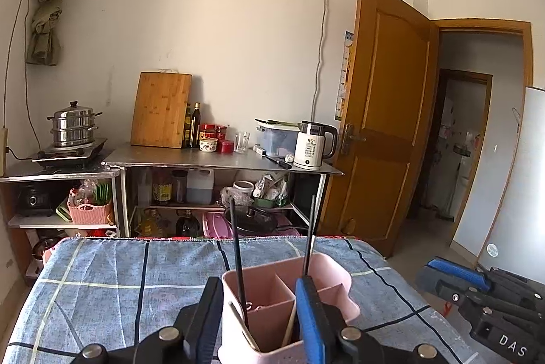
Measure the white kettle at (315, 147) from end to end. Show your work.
Physical span: about 22.8 cm
Edges: (313, 168), (319, 123)
Span in the image = sqrt((319 - 313)^2 + (168 - 123)^2) = 45 px
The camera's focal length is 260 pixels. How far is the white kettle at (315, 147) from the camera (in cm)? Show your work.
Distance = focal length * physical span / span in the image = 260 * 22.8 / 45 = 131.7 cm
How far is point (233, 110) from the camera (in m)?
1.471
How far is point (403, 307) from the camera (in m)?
0.434
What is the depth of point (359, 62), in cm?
118.7
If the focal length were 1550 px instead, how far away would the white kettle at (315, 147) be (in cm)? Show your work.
Distance = focal length * physical span / span in the image = 1550 * 22.8 / 45 = 785.3 cm
